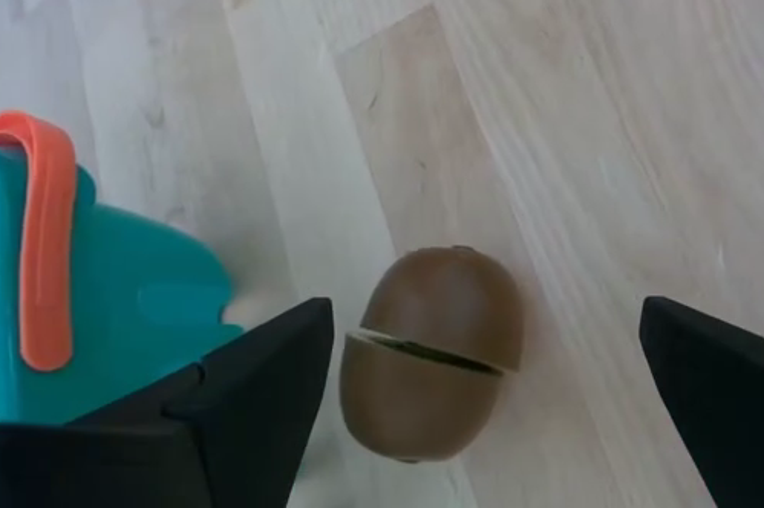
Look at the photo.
From this vantage point, how far off is the toy fruit at (434, 349), in cm? No need to be exact. Spell it out. Answer: thirteen centimetres
The toy fruit at (434, 349) — how wide is it in reality, in cm? No need to be exact. Spell it out. Answer: four centimetres
